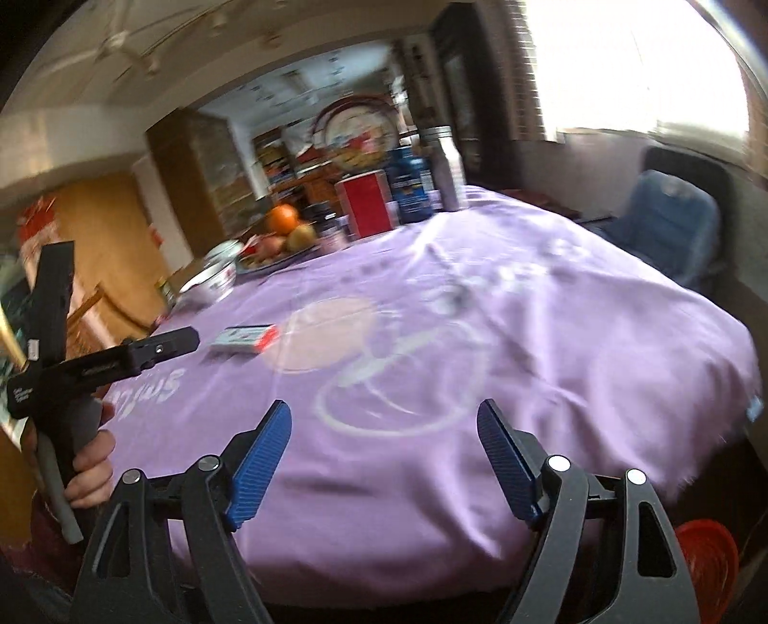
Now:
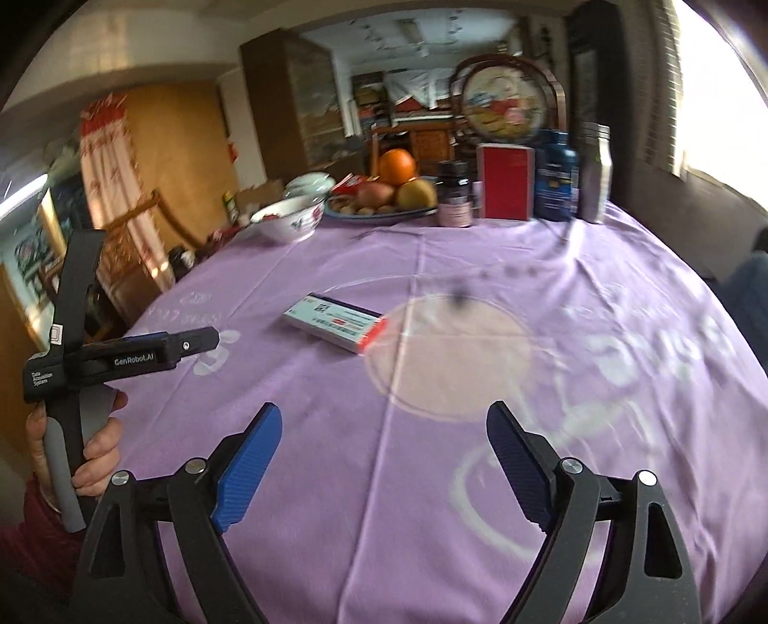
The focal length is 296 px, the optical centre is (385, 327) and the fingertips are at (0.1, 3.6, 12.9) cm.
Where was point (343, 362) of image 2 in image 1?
[250, 361]
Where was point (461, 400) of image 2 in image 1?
[322, 357]
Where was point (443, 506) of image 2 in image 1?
[309, 417]
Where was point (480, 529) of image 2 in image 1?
[332, 424]
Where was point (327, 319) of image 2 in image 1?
[237, 338]
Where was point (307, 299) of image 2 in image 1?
[225, 331]
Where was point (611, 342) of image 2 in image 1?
[444, 289]
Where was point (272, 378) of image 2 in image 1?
[207, 384]
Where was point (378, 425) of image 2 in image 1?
[268, 387]
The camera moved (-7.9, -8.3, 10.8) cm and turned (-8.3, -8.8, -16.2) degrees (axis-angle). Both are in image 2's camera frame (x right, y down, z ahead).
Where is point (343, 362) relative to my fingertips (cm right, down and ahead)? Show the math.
Match in image 1: (250, 361)
Lens distortion: small
Corrected for the turn = (250, 361) rotated by (8.3, 8.8, 16.2) degrees = (303, 287)
Disparity in y = 287 - 362 = -75 px
Pixels from centre = 287 - 327 = -40 px
Depth = (focal length * move down - pixels from centre * move ahead) / disparity = (296 * (-8.3) - (-40) * 10.8) / (-75) = (-2456.8 - (-432)) / (-75) = -2024.8 / (-75) = 27.0 cm
Right of the camera = (x - centre x) * depth / focal length = (343 - 385) * 27.0 / 296 = -3.8 cm
Down from the camera = (y - centre y) * depth / focal length = (362 - 327) * 27.0 / 296 = 3.2 cm
From the fingertips = (right, down, depth) - fingertips = (-3.8, 3.2, 27.0) - (0.1, 3.6, 12.9) = (-3.9, -0.4, 14.1) cm
Between the fingers? no
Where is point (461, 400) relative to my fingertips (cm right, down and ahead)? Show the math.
Match in image 1: (322, 357)
Lens distortion: small
Corrected for the turn = (322, 357) rotated by (8.3, 8.8, 16.2) degrees = (368, 302)
Disparity in y = 302 - 400 = -98 px
Pixels from centre = 302 - 327 = -25 px
Depth = (focal length * move down - pixels from centre * move ahead) / disparity = (296 * (-8.3) - (-25) * 10.8) / (-98) = (-2456.8 - (-270)) / (-98) = -2186.8 / (-98) = 22.3 cm
Right of the camera: about 5.9 cm
Down from the camera: about 5.7 cm
From the fingertips = (right, down, depth) - fingertips = (5.9, 5.7, 22.3) - (0.1, 3.6, 12.9) = (5.8, 2.1, 9.4) cm
Between the fingers? no
